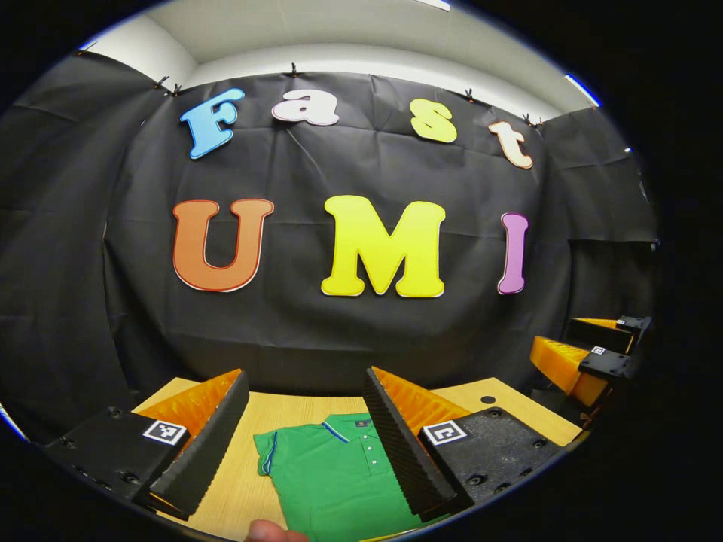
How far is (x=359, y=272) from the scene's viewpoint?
59.9cm

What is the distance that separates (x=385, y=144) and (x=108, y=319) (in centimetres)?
106.2

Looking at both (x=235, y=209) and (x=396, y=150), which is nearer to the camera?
(x=235, y=209)

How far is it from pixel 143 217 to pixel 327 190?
0.549 meters

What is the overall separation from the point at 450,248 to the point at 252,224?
1.770ft

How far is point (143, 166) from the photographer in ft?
1.494

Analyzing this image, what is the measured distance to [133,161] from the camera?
1.423 feet

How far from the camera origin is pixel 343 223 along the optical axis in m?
0.597

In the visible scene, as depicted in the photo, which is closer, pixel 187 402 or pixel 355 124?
pixel 187 402

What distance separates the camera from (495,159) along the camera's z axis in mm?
698

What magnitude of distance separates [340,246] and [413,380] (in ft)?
1.578

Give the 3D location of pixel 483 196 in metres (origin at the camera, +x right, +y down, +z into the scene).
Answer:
(0.405, -0.264, 0.672)

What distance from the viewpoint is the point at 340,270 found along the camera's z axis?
58.8 cm

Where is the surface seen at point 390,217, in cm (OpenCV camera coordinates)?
(8.0, -15.8, 62.3)

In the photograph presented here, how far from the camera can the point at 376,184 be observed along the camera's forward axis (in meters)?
0.629

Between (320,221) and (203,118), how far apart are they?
2.122ft

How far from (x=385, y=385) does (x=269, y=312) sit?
0.493 m

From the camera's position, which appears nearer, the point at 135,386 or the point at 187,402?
the point at 187,402

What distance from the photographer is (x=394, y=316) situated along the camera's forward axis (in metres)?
0.609

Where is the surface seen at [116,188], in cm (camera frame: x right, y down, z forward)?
(-74.8, -31.8, 41.2)

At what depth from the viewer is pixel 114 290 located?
41.9 centimetres
